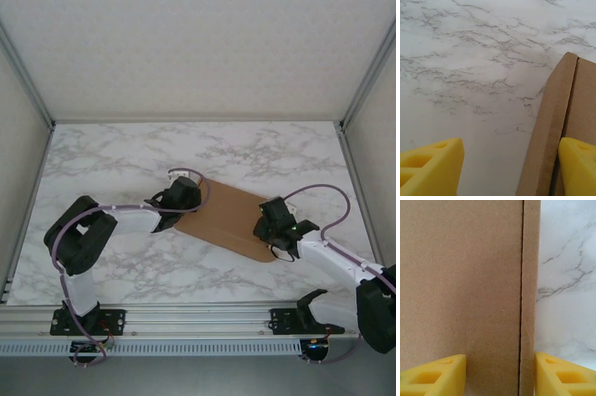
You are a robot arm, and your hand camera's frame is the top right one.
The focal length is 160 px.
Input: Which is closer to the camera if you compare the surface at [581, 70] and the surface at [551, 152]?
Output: the surface at [551, 152]
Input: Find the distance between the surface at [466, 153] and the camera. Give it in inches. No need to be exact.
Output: ~5in
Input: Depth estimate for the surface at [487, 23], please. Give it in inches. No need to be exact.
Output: ~7in
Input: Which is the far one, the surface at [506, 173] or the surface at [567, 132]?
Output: the surface at [506, 173]
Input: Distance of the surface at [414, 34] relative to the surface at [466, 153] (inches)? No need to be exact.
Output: ~5in
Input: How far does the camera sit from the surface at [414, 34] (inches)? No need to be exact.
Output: ~7in
